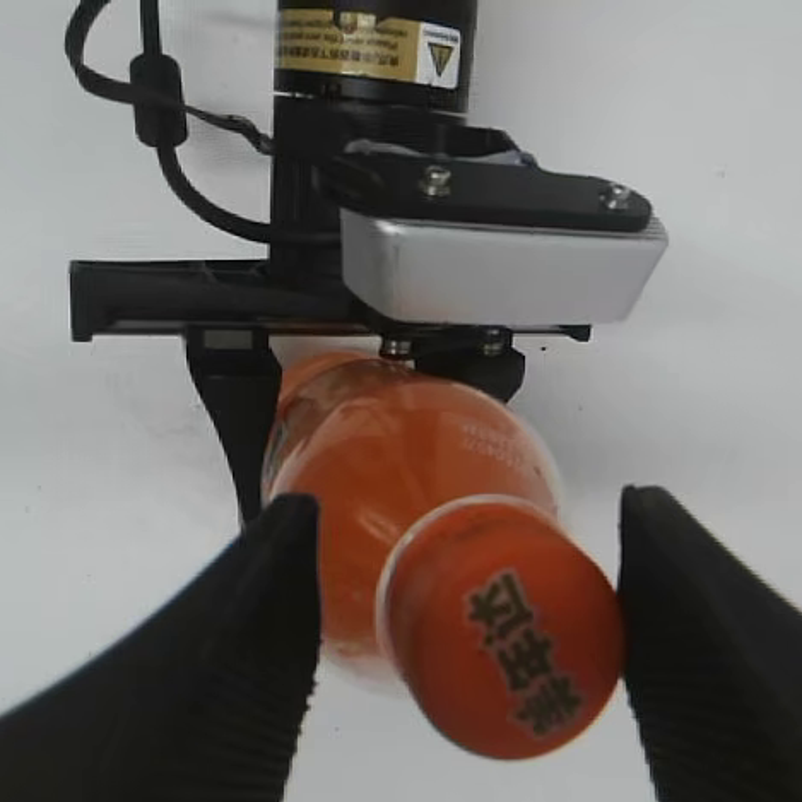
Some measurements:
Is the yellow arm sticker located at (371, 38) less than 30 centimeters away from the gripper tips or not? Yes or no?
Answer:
Yes.
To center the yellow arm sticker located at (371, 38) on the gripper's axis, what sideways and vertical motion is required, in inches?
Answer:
left: 0.9, up: 2.5
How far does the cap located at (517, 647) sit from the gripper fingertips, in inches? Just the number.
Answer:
0.7
